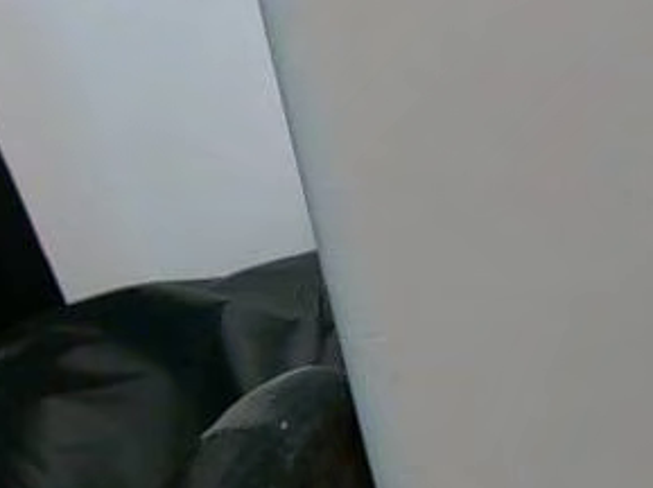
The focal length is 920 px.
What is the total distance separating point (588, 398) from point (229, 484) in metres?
0.03

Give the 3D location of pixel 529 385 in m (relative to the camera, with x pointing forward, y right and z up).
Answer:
(0.070, 0.016, -0.011)

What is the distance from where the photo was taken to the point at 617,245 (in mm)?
66

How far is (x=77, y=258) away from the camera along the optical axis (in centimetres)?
72.9

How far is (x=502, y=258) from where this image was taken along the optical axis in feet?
0.22

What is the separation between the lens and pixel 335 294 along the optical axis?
7.3 cm

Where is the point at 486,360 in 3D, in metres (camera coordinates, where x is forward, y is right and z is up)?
(0.070, 0.012, -0.009)

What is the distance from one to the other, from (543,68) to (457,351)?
2.2 cm

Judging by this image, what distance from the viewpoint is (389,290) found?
7.0 cm

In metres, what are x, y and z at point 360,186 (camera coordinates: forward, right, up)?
(0.069, 0.003, 0.004)

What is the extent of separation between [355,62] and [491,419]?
0.095ft

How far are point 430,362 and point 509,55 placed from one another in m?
0.02

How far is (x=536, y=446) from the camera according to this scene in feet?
0.23

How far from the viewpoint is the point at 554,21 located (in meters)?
0.06

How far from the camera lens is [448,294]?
0.07m

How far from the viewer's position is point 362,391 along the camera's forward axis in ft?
0.24

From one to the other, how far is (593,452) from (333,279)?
0.97 inches
